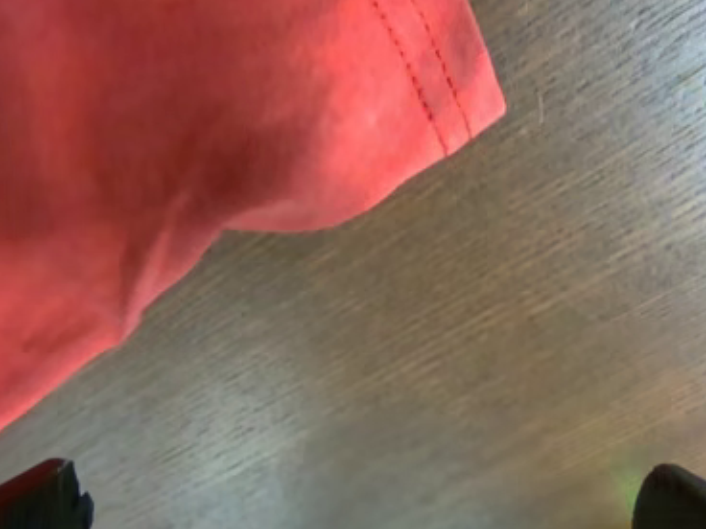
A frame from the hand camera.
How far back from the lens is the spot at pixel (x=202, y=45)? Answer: It's 12.5cm away.
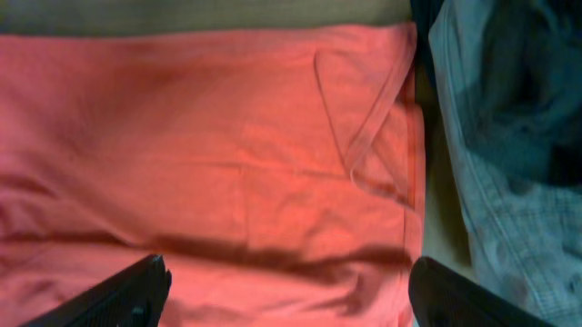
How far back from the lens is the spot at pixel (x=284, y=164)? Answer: It's 28.4cm away.
